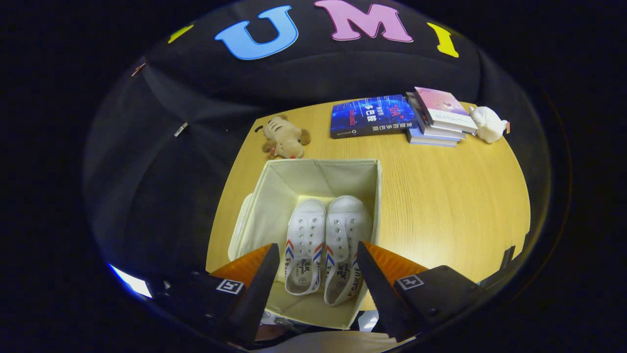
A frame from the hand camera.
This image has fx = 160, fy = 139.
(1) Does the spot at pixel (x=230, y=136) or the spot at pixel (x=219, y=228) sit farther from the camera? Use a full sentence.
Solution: Between the spot at pixel (x=230, y=136) and the spot at pixel (x=219, y=228), the one lying at greater depth is the spot at pixel (x=230, y=136).
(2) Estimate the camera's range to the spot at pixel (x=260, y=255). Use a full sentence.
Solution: In camera coordinates, the spot at pixel (x=260, y=255) has a depth of 12.1 cm.
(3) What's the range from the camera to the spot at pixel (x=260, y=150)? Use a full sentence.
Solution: In camera coordinates, the spot at pixel (x=260, y=150) has a depth of 61.2 cm.
